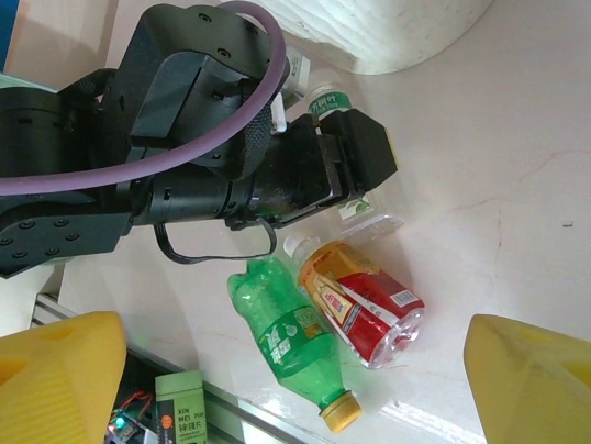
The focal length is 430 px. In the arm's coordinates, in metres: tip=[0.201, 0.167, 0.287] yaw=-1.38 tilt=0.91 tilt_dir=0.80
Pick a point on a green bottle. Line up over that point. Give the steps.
Green bottle: at (297, 345)
Going straight down, the gripper lands at: (521, 302)
Error right in the image ≈ -0.160 m
Error up in the image ≈ -0.035 m
Image right, in the arm's axes = (cos(yaw), sin(yaw)) = (cos(-1.38), sin(-1.38)) = (0.190, -0.982)
Image up, in the arm's axes = (-sin(yaw), cos(yaw)) = (0.982, 0.190)
Move = error right × image right + error up × image up = -0.160 × (0.190, -0.982) + (-0.035) × (0.982, 0.190) = (-0.065, 0.150) m
New position = tip + move = (0.201, 0.167) + (-0.065, 0.150) = (0.136, 0.317) m
Distance to move = √((-0.065)² + 0.150²) = 0.163 m
Lined up to begin with (within 0.02 m)? 0.163 ≥ 0.02, so no
